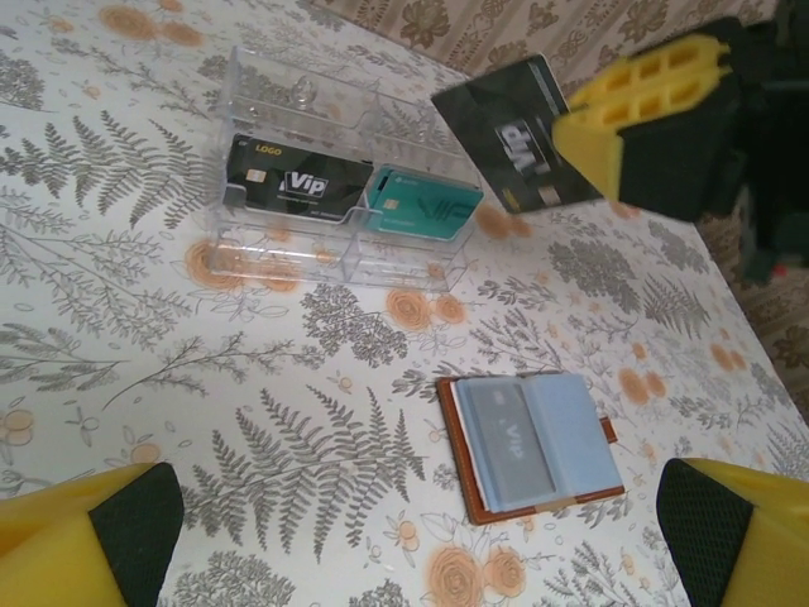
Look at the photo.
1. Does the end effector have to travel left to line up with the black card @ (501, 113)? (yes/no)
no
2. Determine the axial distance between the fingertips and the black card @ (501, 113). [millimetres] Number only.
159
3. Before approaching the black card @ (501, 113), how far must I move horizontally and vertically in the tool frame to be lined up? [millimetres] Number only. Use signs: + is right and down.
(38, -53)
